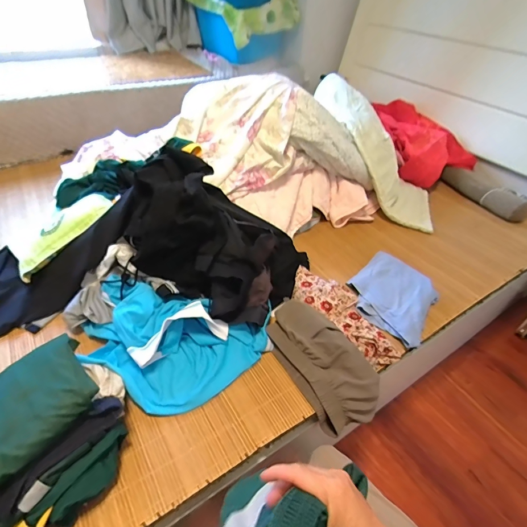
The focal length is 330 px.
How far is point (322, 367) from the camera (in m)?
0.721
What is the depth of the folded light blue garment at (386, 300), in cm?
97.3
